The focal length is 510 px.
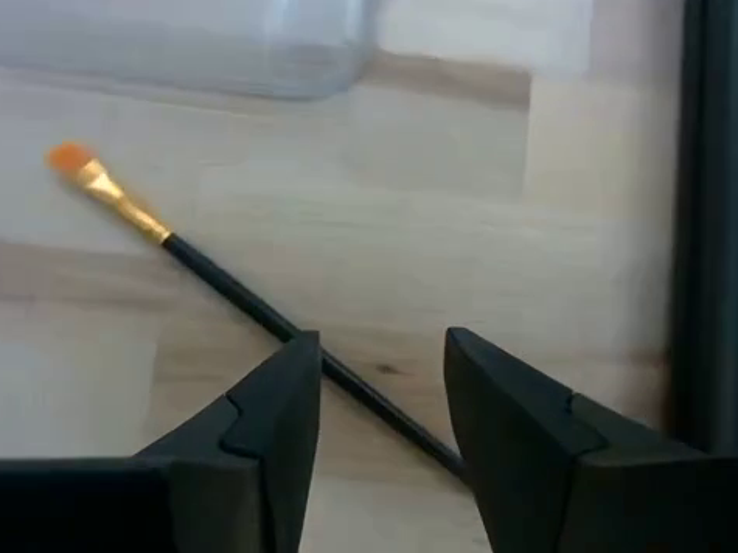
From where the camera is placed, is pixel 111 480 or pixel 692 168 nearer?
pixel 111 480

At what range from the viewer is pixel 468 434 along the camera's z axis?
95 mm

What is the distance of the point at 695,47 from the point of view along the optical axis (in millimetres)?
166

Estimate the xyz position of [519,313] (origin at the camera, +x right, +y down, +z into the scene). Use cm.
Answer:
(4.6, 1.1, 15.8)

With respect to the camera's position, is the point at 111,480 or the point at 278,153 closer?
the point at 111,480

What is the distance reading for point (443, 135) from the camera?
0.534 feet

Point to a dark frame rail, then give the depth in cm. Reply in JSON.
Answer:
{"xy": [737, 229], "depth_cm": 14.8}

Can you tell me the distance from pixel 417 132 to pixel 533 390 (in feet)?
0.35

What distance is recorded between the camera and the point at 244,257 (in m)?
0.16

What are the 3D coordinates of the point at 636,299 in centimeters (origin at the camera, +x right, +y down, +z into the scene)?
(8.2, 0.7, 16.0)

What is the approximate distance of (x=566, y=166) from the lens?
0.16 meters

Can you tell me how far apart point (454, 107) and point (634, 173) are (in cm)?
6.1

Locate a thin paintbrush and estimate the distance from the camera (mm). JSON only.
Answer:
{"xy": [224, 291], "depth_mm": 153}

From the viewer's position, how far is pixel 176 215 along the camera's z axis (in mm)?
156

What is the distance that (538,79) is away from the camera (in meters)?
0.17

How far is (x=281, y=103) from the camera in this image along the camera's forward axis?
16.2cm

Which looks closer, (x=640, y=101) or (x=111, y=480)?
(x=111, y=480)

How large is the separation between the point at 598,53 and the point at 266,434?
0.542 ft

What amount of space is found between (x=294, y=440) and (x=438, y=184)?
107mm
